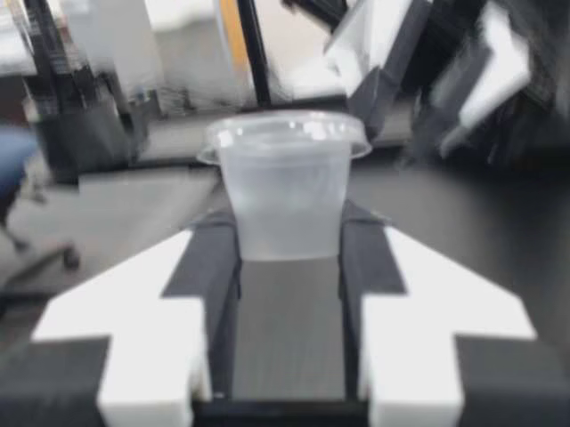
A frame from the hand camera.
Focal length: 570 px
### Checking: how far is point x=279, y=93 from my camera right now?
About 926 mm.

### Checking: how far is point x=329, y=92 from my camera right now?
About 905 mm.

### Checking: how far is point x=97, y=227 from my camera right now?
About 608 mm.

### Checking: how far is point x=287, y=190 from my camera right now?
About 106 mm.

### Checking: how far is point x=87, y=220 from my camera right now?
About 632 mm.

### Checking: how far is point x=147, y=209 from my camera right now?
About 627 mm.

